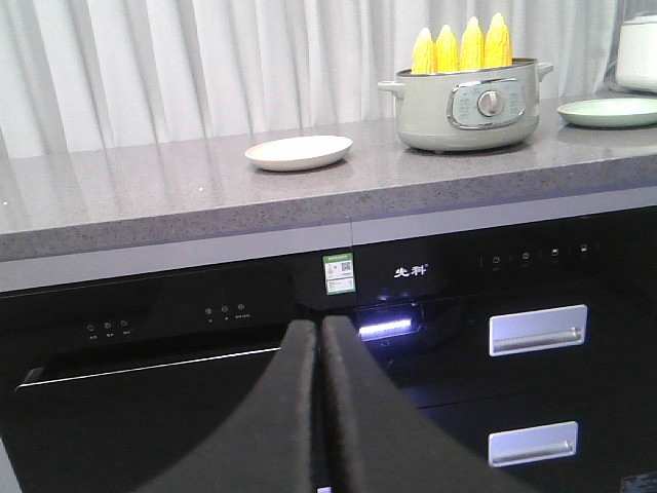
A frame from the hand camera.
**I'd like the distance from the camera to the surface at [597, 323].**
around 2.8 ft

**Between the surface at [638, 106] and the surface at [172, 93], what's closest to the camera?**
the surface at [638, 106]

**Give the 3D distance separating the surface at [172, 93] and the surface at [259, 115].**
around 0.7 ft

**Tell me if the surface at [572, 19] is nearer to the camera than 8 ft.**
yes

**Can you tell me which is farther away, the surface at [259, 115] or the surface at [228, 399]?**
the surface at [259, 115]

